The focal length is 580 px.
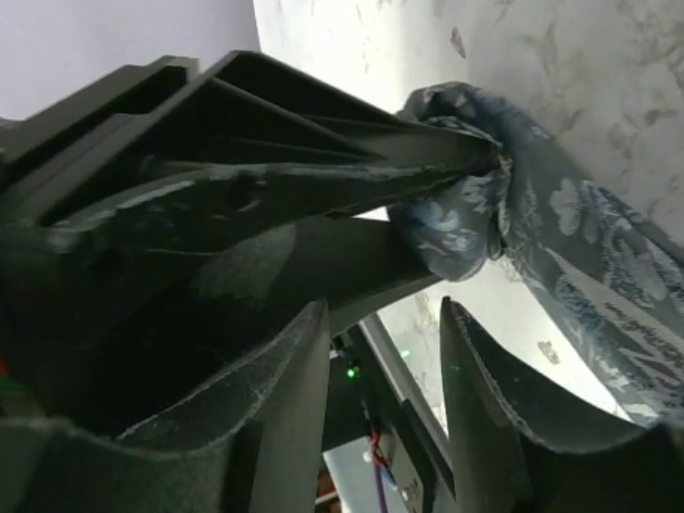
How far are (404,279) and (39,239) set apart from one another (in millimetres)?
100

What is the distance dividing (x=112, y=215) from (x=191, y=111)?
0.162 feet

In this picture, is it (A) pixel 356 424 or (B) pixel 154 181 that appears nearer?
(B) pixel 154 181

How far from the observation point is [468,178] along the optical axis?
155mm

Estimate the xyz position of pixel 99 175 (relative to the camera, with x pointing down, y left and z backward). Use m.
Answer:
(-0.015, 0.044, -0.110)

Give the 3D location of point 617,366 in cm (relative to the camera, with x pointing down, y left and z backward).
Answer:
(2.6, -6.5, -13.4)

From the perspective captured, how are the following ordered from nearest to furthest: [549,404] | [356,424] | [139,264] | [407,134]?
1. [549,404]
2. [139,264]
3. [407,134]
4. [356,424]

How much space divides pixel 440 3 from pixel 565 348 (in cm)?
11.9

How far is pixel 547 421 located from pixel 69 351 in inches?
3.50

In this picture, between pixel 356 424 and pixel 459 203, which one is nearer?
pixel 459 203

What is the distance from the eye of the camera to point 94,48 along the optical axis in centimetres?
52.2

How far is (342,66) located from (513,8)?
0.549 feet

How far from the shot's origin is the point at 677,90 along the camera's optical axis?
10.7cm

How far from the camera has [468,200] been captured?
155 millimetres

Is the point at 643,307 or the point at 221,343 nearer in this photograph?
the point at 643,307

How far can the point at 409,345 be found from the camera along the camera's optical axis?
342mm

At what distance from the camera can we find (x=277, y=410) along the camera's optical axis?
85mm

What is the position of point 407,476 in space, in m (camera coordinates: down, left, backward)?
(0.146, -0.044, -0.390)

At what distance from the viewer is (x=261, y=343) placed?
0.147 m

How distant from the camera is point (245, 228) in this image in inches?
5.05

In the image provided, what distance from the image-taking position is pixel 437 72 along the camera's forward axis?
0.204 meters

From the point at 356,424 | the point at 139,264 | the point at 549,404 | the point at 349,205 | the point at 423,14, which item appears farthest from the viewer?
the point at 356,424

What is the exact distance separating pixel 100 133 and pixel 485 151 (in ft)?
0.318
